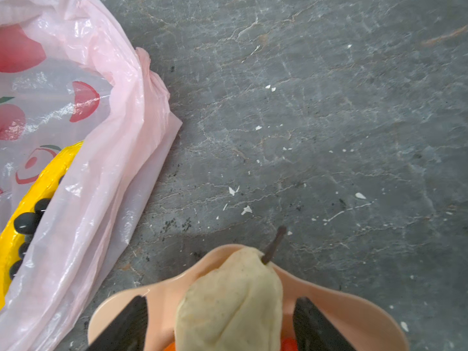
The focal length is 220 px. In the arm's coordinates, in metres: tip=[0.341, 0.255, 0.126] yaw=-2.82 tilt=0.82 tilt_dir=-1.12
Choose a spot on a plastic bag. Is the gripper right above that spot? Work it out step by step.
Plastic bag: at (40, 79)
Spot straight below the gripper: (236, 283)
Gap right in the picture ≈ -0.213 m
Gap up in the picture ≈ 0.202 m
Picture right, in the arm's axes = (cos(yaw), sin(yaw)) = (cos(-2.82), sin(-2.82)) = (-0.949, -0.316)
Picture up, in the arm's axes = (-sin(yaw), cos(yaw)) = (0.316, -0.949)
Move = gap right × picture right + gap up × picture up = -0.213 × (-0.949, -0.316) + 0.202 × (0.316, -0.949) = (0.266, -0.124) m
New position = tip + move = (0.341, 0.255) + (0.266, -0.124) = (0.607, 0.131) m
Distance to move = √(0.266² + (-0.124)²) = 0.293 m
Lined up (within 0.02 m)? 0.293 ≥ 0.02, so no
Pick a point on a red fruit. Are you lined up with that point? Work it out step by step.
Red fruit: at (85, 95)
Spot straight below the gripper: (236, 283)
Gap right in the picture ≈ -0.188 m
Gap up in the picture ≈ 0.209 m
Picture right, in the arm's axes = (cos(yaw), sin(yaw)) = (cos(-2.82), sin(-2.82)) = (-0.949, -0.316)
Picture up, in the arm's axes = (-sin(yaw), cos(yaw)) = (0.316, -0.949)
Move = gap right × picture right + gap up × picture up = -0.188 × (-0.949, -0.316) + 0.209 × (0.316, -0.949) = (0.244, -0.139) m
New position = tip + move = (0.341, 0.255) + (0.244, -0.139) = (0.585, 0.116) m
Distance to move = √(0.244² + (-0.139)²) = 0.281 m
Lined up (within 0.02 m)? 0.281 ≥ 0.02, so no
